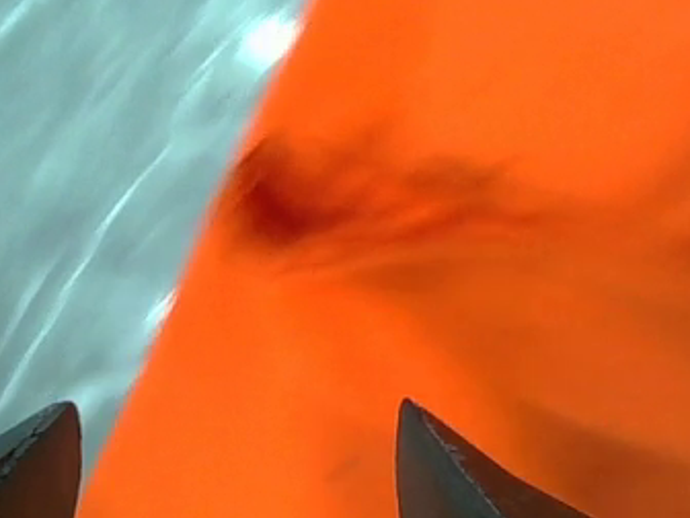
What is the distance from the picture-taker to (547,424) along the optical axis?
19.9 centimetres

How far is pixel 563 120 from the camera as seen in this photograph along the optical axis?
7.51 inches

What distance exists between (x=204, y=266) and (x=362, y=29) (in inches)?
3.21

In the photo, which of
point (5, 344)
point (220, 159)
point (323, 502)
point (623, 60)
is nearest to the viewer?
point (623, 60)

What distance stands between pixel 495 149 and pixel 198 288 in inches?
3.93

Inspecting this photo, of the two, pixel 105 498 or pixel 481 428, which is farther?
pixel 105 498

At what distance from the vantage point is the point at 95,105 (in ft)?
0.854

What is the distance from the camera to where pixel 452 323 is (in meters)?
0.208

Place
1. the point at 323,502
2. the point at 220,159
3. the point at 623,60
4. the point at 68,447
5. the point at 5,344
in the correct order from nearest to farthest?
the point at 68,447, the point at 623,60, the point at 323,502, the point at 220,159, the point at 5,344

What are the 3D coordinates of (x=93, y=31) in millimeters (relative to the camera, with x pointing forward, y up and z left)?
(260, 73, 82)

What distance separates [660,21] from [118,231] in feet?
0.542

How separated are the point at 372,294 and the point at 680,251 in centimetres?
7.4

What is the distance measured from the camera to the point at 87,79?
0.858ft

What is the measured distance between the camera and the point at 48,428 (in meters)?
0.121

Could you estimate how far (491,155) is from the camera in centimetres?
19.8

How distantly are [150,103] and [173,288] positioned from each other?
58 mm

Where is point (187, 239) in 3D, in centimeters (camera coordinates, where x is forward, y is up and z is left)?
(25.0, 0.6, 4.9)

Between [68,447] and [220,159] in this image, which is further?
[220,159]

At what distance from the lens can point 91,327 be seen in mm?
264

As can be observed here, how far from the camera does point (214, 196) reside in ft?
0.808

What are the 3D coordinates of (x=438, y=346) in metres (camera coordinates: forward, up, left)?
(0.209, -0.023, -0.024)

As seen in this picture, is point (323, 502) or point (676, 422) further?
point (323, 502)

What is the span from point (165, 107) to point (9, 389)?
117 millimetres
